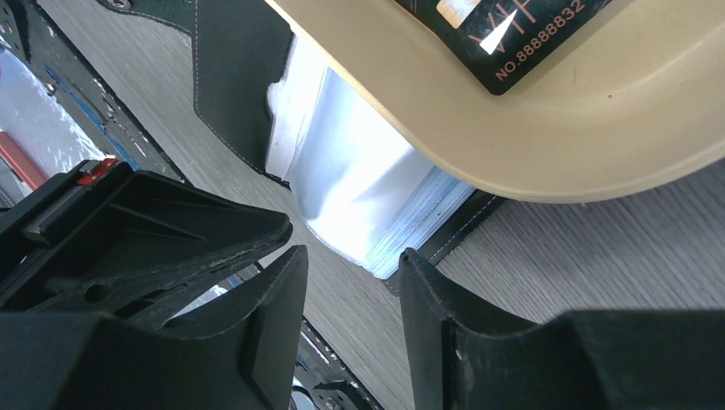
Q: Estimate the camera's range to pixel [342, 120]. (Unit: inches) No need to be exact. Answer in JSON.
A: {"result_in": 6}
Q: Which is further into the scene, pixel [253, 114] or pixel [503, 134]? Answer in JSON.
A: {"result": "pixel [253, 114]"}
Q: How distant is pixel [234, 176] from pixel [342, 120] in inches? No need to be exact. Answer in JSON.
A: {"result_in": 5}
